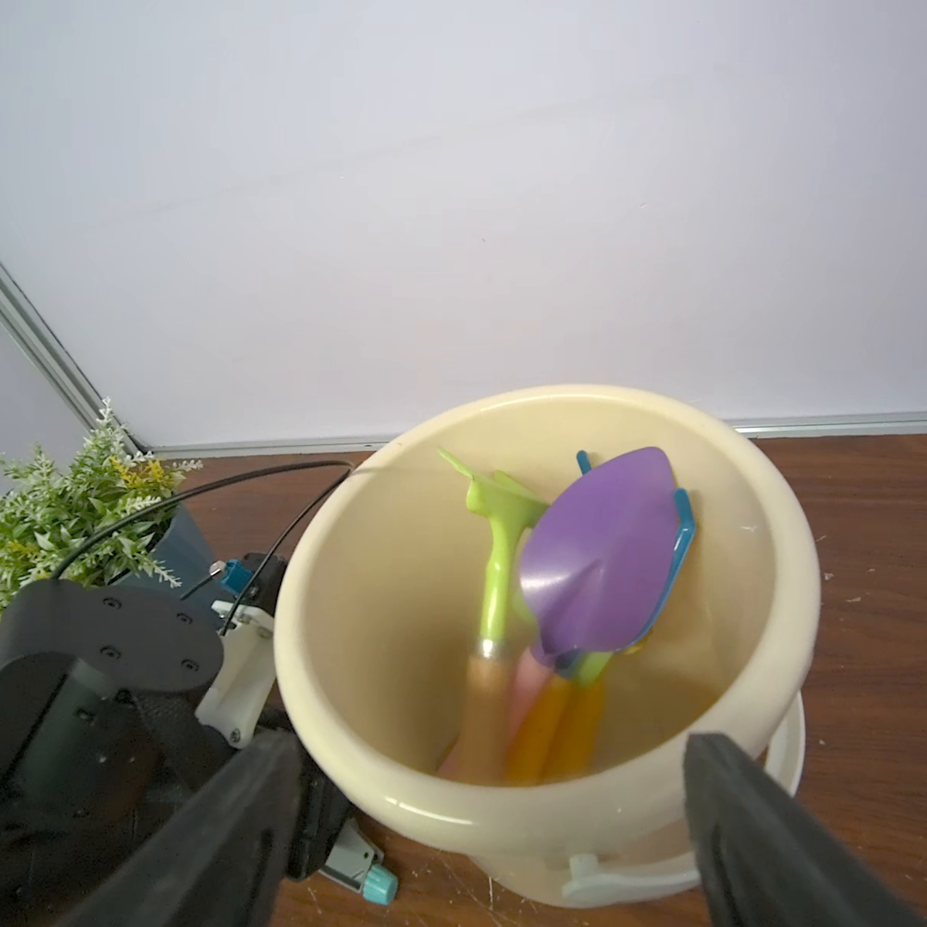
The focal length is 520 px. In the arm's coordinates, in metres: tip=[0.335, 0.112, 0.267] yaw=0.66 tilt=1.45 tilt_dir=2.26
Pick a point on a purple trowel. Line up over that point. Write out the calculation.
Purple trowel: pixel (597, 555)
Where the gripper would land: below the picture
Gap right in the picture ~ 0.041 m
Gap up in the picture ~ 0.148 m
Picture right, in the arm's axes = (cos(yaw), sin(yaw)) = (cos(0.66), sin(0.66)) = (0.790, 0.613)
Picture up, in the arm's axes = (-sin(yaw), cos(yaw)) = (-0.613, 0.790)
Move = gap right * picture right + gap up * picture up = 0.041 * (0.790, 0.613) + 0.148 * (-0.613, 0.790) = (-0.058, 0.142) m
New position = tip + move = (0.335, 0.112) + (-0.058, 0.142) = (0.277, 0.254) m
Length of the move = sqrt((-0.058)**2 + 0.142**2) = 0.153 m
Lined up to begin with (within 0.02 m)? 0.153 >= 0.02, so no
